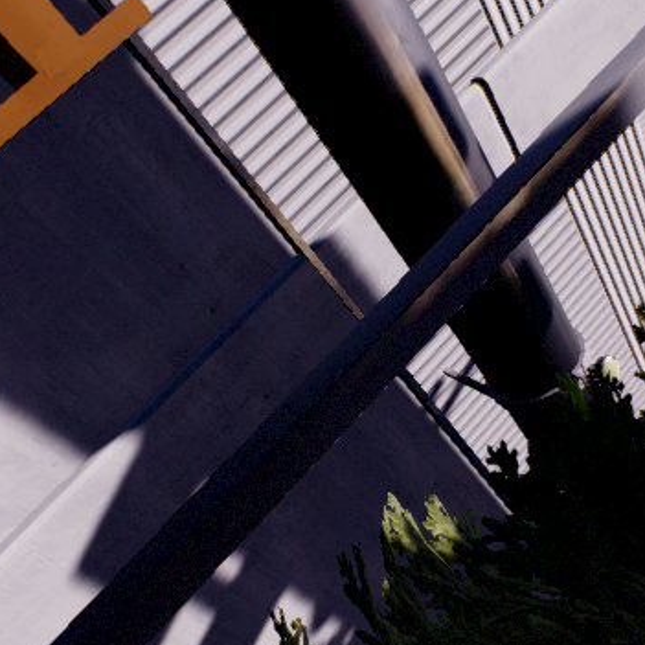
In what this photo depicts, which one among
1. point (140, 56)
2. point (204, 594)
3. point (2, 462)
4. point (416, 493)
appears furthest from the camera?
point (416, 493)

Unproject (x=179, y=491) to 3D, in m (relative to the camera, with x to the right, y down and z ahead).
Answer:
(-1.34, 1.64, 5.65)

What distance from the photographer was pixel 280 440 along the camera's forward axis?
6.60ft

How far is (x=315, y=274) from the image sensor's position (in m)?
5.76

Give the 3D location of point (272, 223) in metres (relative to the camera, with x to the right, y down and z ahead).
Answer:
(-0.41, -0.87, 5.66)

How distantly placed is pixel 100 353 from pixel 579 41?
19.2ft

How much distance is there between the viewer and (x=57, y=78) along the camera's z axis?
3084 millimetres

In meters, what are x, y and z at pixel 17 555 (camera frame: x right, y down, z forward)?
(-2.57, 2.03, 5.16)

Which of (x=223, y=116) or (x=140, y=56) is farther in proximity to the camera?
(x=223, y=116)

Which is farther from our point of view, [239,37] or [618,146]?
[618,146]

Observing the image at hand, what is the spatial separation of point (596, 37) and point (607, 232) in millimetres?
2337

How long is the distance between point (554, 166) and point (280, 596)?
19.8ft

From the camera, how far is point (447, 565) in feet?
12.5

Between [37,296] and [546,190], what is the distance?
13.6 ft

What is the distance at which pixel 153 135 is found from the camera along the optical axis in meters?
5.14

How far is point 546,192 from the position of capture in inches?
89.0

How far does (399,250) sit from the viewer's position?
515 cm

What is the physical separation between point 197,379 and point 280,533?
221 centimetres

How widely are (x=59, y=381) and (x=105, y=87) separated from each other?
2354 mm

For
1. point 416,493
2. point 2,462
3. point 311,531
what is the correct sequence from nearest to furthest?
point 2,462 → point 311,531 → point 416,493

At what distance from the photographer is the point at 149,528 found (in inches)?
221

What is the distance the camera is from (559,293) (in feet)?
24.7

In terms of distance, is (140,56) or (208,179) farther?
(208,179)
